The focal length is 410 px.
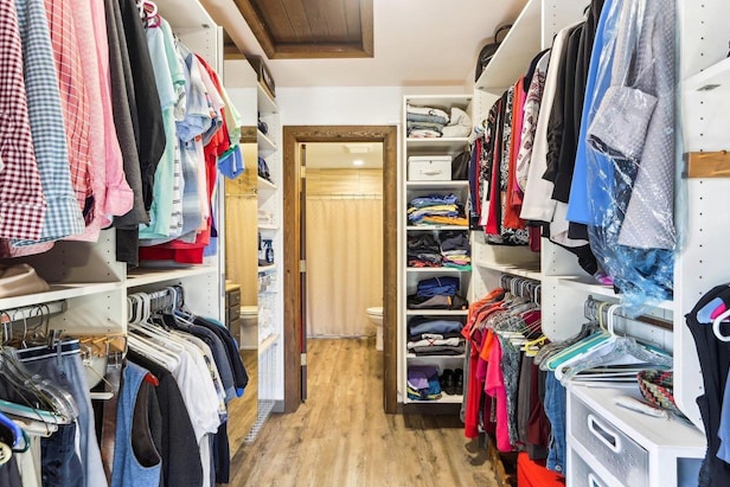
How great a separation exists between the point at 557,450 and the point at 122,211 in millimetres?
1459

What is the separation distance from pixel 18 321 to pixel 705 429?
5.44 feet

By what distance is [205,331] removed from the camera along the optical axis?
160 cm

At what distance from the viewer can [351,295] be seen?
16.2 feet

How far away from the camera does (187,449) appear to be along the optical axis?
1165 millimetres

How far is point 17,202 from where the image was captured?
23.8 inches

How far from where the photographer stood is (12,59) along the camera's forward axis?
0.61m

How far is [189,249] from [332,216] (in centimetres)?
346

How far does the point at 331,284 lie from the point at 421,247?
2350 mm

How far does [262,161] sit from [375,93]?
3.16 feet

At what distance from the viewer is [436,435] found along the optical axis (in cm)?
259

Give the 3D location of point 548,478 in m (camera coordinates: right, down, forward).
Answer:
(0.64, 0.82, 1.41)

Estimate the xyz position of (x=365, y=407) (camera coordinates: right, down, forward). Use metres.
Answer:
(0.00, 1.21, 2.99)

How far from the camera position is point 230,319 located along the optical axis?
2.13 meters

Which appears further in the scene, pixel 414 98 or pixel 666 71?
pixel 414 98

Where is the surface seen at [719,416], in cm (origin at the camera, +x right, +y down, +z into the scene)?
(64, 31, 72)

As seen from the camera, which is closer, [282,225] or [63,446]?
[63,446]

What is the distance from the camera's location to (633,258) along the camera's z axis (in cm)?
92

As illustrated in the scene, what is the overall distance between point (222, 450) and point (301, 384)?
1.53 metres

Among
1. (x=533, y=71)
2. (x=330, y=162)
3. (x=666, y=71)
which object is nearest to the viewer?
(x=666, y=71)

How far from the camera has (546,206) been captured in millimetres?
1160

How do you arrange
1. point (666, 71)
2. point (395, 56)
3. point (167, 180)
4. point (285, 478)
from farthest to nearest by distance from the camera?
point (395, 56) > point (285, 478) > point (167, 180) > point (666, 71)
